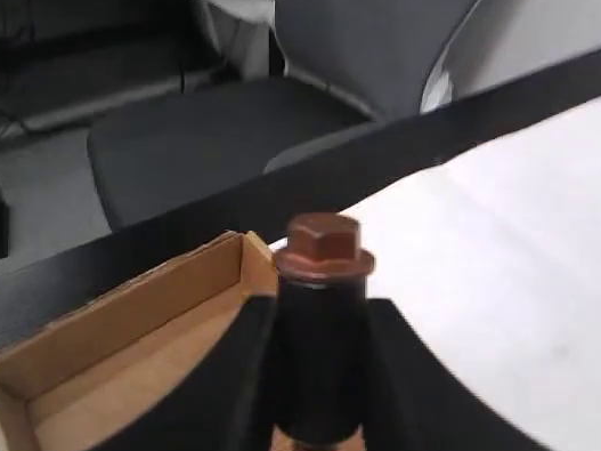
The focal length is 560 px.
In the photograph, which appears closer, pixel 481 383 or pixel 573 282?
pixel 481 383

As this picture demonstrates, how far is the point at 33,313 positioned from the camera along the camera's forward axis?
1.162ft

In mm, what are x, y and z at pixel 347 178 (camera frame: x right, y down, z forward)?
(37, -37, 441)

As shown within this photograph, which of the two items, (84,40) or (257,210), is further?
(84,40)

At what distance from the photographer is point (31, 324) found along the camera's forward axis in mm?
348

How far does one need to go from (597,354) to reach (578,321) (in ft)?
0.074

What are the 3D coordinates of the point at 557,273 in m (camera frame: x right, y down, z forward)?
(0.168, 0.031, 0.371)

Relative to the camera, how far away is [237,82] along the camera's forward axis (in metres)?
1.087

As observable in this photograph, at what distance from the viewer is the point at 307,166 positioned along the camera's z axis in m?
0.451

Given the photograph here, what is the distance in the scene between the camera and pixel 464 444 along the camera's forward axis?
69mm

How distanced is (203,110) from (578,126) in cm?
68.6

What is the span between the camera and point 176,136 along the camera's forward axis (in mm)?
956

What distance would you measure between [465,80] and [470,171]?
53.0 cm

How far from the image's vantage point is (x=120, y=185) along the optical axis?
0.871 metres

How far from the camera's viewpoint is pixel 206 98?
1.044 meters

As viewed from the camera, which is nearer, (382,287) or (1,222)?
(382,287)

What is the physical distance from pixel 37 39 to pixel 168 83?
48.0cm

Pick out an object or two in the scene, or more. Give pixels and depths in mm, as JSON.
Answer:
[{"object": "black sleeve", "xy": [315, 385], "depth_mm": 109}, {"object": "bolt", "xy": [324, 244], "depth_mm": 107}]
